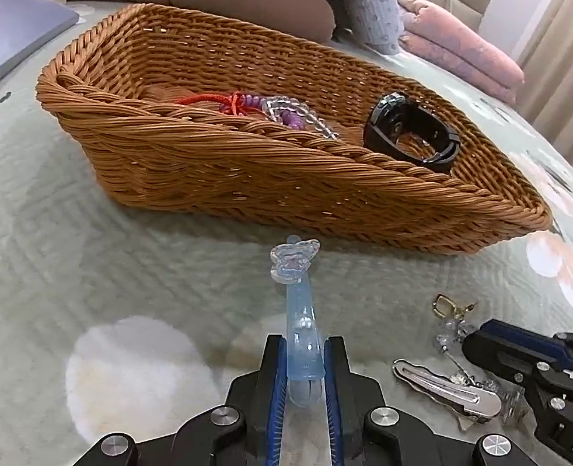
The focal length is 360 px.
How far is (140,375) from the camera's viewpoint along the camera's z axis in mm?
108

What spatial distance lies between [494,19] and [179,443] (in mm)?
2476

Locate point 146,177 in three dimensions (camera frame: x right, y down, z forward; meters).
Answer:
(-0.055, -0.022, 0.132)

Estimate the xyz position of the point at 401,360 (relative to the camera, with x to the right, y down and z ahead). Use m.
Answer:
(0.052, 0.057, 0.150)

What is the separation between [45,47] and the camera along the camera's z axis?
26.7cm

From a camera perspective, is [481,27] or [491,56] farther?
[481,27]

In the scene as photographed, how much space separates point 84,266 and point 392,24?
2.484 feet

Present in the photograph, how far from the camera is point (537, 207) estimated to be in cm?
19.6

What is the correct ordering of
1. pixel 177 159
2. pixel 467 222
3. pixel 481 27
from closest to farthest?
pixel 177 159 → pixel 467 222 → pixel 481 27

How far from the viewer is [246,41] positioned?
246 millimetres

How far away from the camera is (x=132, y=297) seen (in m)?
0.129

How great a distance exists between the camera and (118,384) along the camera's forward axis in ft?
0.337

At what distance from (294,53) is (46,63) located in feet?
0.725

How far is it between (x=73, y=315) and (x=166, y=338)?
37 mm

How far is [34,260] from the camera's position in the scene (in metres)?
0.122

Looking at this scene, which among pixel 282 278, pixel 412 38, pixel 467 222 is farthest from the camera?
pixel 412 38

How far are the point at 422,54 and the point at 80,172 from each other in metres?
1.313

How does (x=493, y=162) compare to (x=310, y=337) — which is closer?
(x=310, y=337)

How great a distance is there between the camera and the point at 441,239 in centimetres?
19.7

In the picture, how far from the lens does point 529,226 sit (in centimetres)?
17.2

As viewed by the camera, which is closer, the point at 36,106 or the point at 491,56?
the point at 36,106

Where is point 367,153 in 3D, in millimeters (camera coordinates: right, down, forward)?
(31, -31, 133)

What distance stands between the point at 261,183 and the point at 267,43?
0.542 ft
